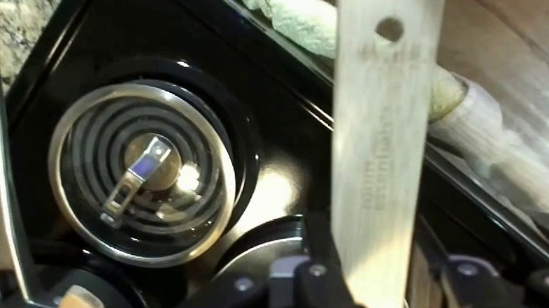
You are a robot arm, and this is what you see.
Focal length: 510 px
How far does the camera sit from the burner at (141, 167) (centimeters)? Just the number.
43.5
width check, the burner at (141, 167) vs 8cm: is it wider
yes
